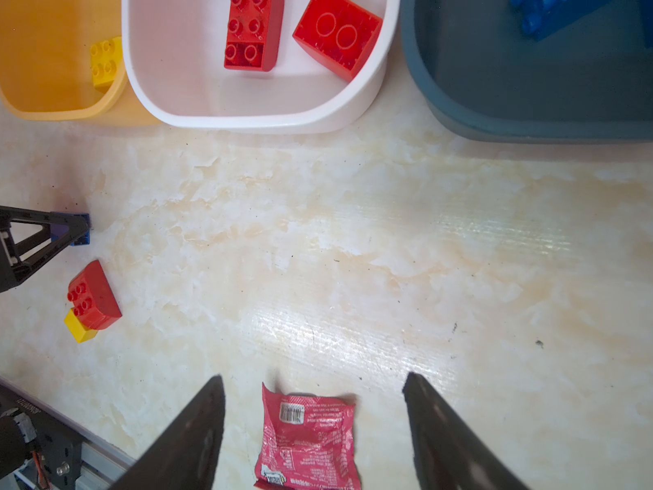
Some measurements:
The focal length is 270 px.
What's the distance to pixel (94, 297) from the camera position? Roughly 26.8 centimeters.
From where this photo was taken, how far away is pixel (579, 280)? That's 16.2 centimeters.
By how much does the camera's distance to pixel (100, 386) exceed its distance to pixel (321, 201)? by 10.0 centimeters
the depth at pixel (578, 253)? 16.0 centimeters or so.
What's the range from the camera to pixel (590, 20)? Pixel (590, 20) sits about 14.5 centimeters away.
